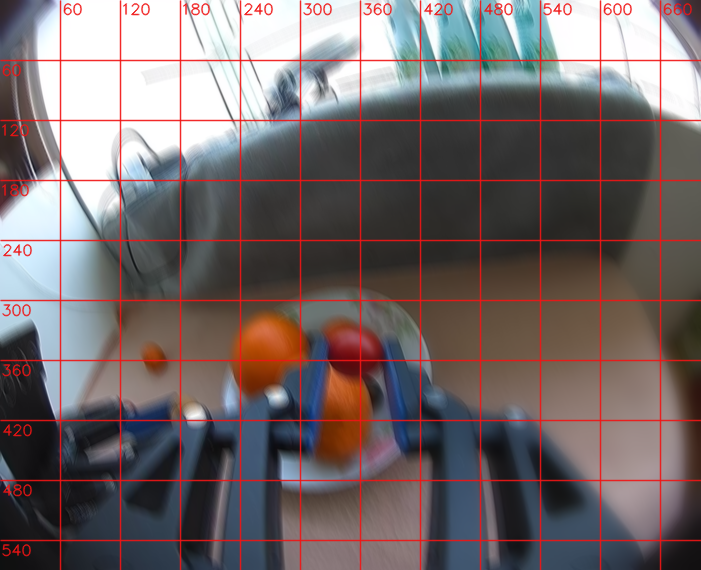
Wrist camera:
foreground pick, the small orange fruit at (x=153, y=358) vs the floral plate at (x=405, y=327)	the floral plate
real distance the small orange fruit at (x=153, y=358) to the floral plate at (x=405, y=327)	13.2 in
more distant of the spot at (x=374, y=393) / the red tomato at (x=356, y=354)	the spot at (x=374, y=393)
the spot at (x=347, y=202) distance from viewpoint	8.9 in
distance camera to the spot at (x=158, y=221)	10.9 in
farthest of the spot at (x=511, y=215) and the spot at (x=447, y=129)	the spot at (x=511, y=215)
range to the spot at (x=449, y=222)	8.9 in
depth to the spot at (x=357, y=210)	9.1 in
